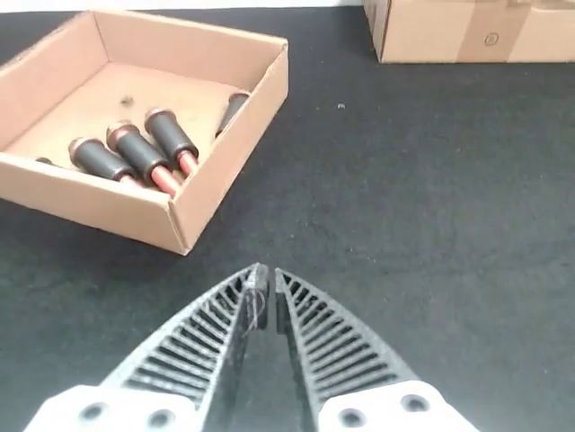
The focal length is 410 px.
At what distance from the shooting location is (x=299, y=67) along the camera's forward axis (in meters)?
0.317

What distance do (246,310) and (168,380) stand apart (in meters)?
0.033

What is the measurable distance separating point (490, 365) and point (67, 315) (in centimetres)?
18.8

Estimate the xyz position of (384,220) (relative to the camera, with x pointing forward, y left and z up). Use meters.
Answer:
(0.220, -0.055, -0.006)

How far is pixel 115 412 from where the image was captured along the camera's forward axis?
0.072 metres

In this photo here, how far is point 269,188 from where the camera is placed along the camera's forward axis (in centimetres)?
23.7

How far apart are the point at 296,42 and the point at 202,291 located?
23.5 cm

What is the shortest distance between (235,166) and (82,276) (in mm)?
99

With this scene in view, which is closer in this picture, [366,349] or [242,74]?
[366,349]

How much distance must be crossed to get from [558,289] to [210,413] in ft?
0.599

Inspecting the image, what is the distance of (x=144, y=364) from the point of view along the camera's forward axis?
3.39 inches

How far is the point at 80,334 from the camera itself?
18.4 centimetres

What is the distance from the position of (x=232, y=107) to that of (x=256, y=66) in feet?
0.144

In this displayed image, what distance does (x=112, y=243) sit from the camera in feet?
0.699

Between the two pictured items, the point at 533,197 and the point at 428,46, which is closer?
the point at 533,197

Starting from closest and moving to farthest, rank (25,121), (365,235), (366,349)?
1. (366,349)
2. (365,235)
3. (25,121)

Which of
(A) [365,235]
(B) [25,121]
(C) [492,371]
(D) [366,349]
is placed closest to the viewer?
(D) [366,349]

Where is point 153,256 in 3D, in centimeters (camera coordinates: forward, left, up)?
(20.8, 6.6, -2.4)

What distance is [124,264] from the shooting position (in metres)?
0.205

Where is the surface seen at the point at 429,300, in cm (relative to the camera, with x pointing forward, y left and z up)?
(19.0, -6.8, -4.2)

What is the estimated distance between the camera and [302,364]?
0.089 meters

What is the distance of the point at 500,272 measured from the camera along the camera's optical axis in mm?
198

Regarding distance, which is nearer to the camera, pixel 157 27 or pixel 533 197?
pixel 533 197
